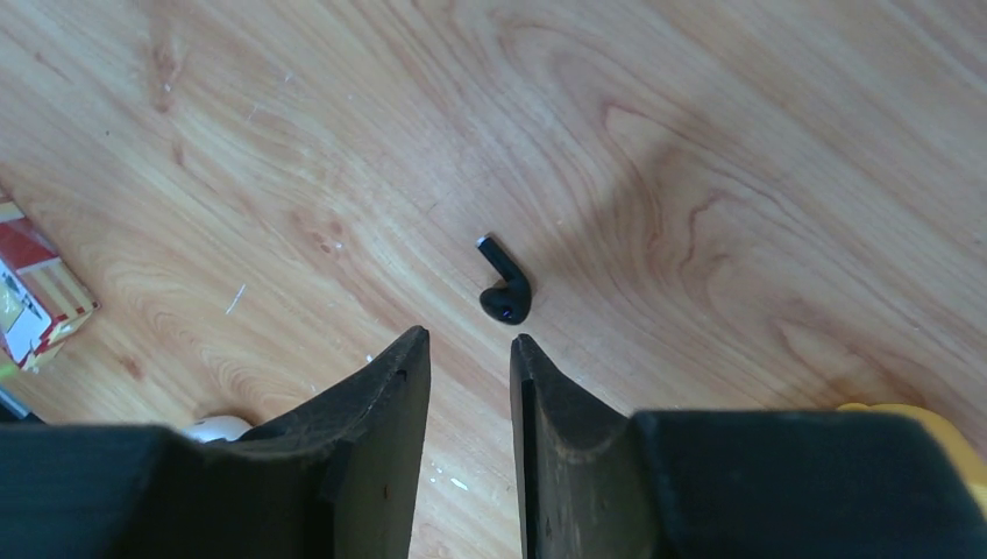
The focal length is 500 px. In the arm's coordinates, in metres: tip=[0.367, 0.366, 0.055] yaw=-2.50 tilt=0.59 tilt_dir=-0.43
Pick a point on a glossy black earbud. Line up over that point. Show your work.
Glossy black earbud: at (505, 299)
Spot straight below the gripper: (497, 299)
Error right in the picture ≈ 0.003 m
Error up in the picture ≈ 0.000 m
Picture right, in the arm's axes = (cos(yaw), sin(yaw)) = (cos(-2.50), sin(-2.50)) = (-0.801, -0.598)
Picture up, in the arm's axes = (-sin(yaw), cos(yaw)) = (0.598, -0.801)
Move = error right × picture right + error up × picture up = 0.003 × (-0.801, -0.598) + 0.000 × (0.598, -0.801) = (-0.002, -0.002) m
New position = tip + move = (0.367, 0.366) + (-0.002, -0.002) = (0.365, 0.364) m
Length of the move = √((-0.002)² + (-0.002)²) = 0.003 m
Already lined up (within 0.02 m)? 0.003 < 0.02, so yes
